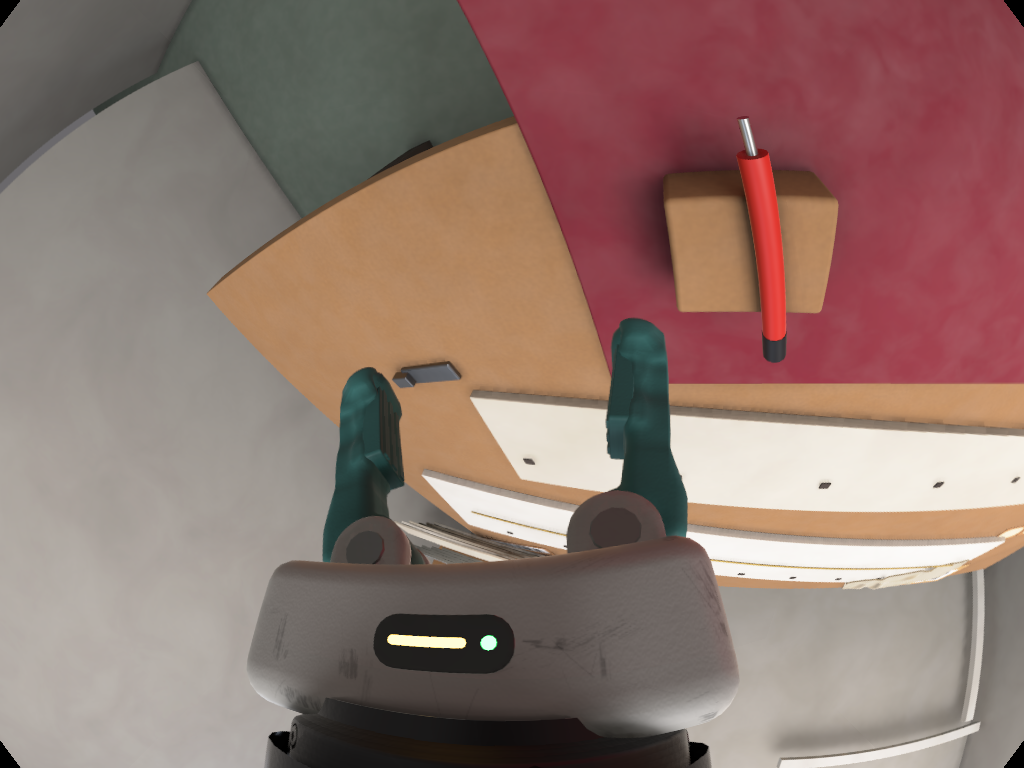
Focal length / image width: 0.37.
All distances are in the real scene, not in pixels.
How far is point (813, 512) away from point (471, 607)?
0.690 meters

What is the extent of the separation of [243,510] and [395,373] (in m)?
1.103

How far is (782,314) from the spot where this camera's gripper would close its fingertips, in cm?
17.3

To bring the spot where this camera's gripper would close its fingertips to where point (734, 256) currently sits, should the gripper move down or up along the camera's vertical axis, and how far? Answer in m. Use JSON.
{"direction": "up", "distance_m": 0.066}

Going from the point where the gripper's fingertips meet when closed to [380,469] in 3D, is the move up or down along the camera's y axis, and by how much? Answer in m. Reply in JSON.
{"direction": "down", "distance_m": 0.028}

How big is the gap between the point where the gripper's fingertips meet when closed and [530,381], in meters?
0.304

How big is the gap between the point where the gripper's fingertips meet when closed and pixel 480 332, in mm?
268

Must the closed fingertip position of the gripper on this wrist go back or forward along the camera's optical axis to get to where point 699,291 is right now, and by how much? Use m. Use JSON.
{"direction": "forward", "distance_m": 0.081}

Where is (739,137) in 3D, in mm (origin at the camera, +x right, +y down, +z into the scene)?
(131, -141, 155)

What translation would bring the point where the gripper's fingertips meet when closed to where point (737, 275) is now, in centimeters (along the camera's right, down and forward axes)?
(13.5, -5.8, 6.2)

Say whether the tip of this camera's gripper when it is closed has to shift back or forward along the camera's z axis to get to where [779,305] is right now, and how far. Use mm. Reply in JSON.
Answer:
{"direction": "forward", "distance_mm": 49}

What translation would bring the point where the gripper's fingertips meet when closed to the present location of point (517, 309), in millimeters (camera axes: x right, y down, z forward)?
(9, -63, 219)

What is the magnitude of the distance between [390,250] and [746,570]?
3.368ft

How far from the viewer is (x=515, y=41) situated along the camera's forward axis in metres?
0.151

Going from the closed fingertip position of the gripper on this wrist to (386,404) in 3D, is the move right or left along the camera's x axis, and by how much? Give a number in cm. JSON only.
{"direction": "left", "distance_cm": 3.5}

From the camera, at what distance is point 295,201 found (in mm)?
1206

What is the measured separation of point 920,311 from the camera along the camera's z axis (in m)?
0.166

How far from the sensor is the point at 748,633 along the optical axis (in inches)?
51.17

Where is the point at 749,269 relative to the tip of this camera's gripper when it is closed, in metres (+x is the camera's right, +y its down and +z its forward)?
(0.140, -0.060, 0.055)

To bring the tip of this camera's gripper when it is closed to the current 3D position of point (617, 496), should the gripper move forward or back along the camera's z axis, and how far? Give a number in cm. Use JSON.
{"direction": "back", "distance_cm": 5.6}
